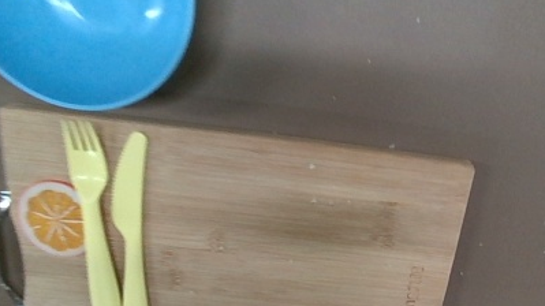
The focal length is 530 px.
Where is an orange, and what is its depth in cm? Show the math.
Pixel: (51, 213)
Edges: (18, 218), (81, 218)
Span in pixels = 81 − 18 = 63 px
Actual span ≈ 4.6 cm
Distance from the camera = focal length × actual span / span in pixels = 530 × 4.6 / 63 = 38.7 cm
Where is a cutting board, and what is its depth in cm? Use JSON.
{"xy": [299, 254], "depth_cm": 40.1}
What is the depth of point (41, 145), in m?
0.362
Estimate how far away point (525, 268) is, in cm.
42.6
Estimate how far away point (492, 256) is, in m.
0.421
